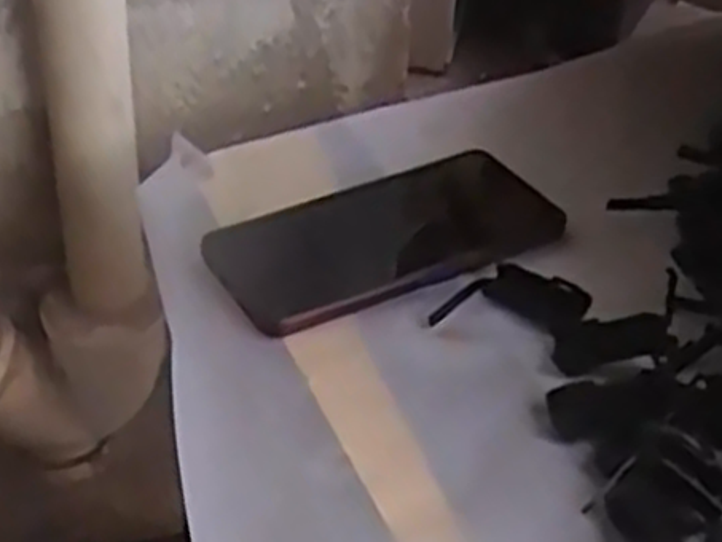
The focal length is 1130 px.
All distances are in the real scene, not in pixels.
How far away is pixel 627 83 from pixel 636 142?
60mm

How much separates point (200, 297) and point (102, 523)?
50.3cm

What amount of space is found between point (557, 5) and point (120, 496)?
52.8 centimetres

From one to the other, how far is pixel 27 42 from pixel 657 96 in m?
0.363

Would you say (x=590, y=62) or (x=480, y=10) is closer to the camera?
(x=590, y=62)

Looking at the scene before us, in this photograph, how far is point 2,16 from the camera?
2.072ft

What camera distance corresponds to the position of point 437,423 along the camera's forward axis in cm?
45.9

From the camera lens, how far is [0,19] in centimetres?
63.2

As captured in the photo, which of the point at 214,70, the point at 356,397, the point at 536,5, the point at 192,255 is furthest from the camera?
the point at 536,5

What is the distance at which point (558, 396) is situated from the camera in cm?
46.4

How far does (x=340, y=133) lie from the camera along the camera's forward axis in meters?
0.637

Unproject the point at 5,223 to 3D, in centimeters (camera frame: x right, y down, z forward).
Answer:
(-23.1, -3.1, 72.1)

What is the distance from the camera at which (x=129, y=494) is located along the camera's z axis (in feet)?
3.116

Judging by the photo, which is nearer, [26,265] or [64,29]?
[64,29]

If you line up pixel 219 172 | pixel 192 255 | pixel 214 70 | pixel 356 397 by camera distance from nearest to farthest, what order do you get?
pixel 356 397 < pixel 192 255 < pixel 219 172 < pixel 214 70

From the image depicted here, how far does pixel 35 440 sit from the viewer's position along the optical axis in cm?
74.8

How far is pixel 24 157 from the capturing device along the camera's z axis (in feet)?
2.278

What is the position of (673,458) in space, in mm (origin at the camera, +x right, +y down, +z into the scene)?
(110, 66, 409)

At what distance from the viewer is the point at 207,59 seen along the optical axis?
0.688 m

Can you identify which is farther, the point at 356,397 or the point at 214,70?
the point at 214,70

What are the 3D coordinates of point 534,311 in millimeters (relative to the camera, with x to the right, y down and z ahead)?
(77, 18, 511)

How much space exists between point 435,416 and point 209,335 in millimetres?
104

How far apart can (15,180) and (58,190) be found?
0.028 m
